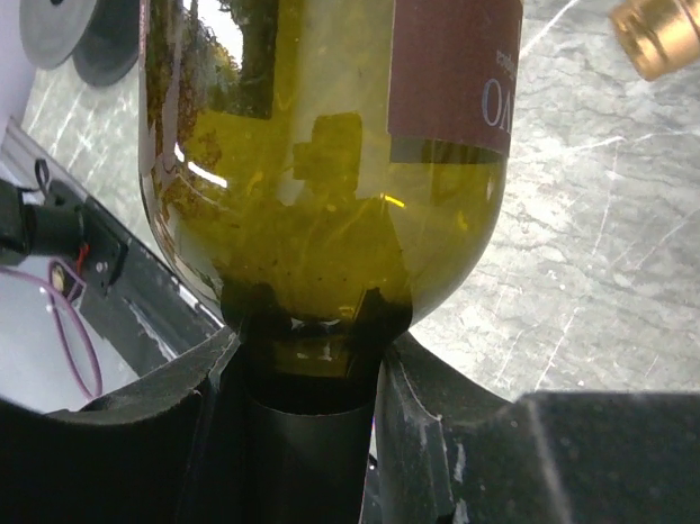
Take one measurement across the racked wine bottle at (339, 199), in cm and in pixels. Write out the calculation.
True span: about 6.3 cm
Opposite edges: (144, 199), (501, 199)
Span in the image = 501 - 144 = 357 px
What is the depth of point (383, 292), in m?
0.079
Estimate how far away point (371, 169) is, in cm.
7.2
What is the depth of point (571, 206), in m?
0.291
